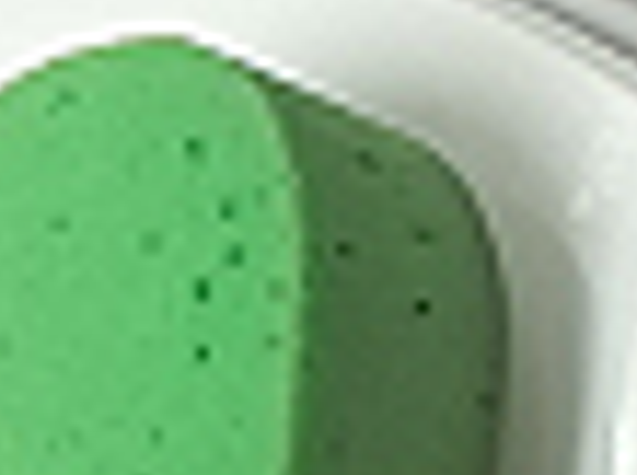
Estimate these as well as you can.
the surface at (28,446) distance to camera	173 mm
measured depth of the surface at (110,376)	165 mm
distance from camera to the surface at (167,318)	161 mm
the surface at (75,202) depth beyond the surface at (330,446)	23 mm
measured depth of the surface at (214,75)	164 mm
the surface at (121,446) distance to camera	161 mm
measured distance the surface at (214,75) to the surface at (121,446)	62 mm
